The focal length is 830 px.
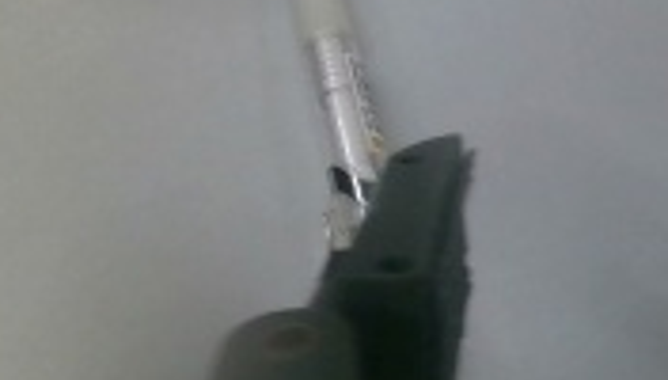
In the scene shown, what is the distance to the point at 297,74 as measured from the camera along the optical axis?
178mm

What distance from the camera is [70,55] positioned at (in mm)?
203

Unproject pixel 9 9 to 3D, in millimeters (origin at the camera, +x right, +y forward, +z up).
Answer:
(-76, 218, 44)

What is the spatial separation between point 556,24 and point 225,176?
73 mm

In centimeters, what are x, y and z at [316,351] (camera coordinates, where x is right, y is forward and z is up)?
(-0.1, 7.0, -1.3)

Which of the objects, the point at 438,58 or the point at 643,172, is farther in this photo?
the point at 438,58

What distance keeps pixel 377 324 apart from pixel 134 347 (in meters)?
0.095

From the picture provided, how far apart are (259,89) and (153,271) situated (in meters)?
0.042

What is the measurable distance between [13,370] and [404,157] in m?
0.102

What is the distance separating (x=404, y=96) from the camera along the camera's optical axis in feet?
0.542

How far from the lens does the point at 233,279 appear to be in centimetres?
16.0

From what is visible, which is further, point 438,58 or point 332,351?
point 438,58

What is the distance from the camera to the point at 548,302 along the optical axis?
0.447ft

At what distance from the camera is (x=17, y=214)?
18.5cm

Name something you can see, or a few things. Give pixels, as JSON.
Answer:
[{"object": "slim clear pen", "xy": [335, 55]}]

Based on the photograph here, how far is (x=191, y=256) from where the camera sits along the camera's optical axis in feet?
0.544

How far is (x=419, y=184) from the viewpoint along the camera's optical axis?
9.1 centimetres

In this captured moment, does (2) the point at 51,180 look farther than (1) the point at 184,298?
Yes
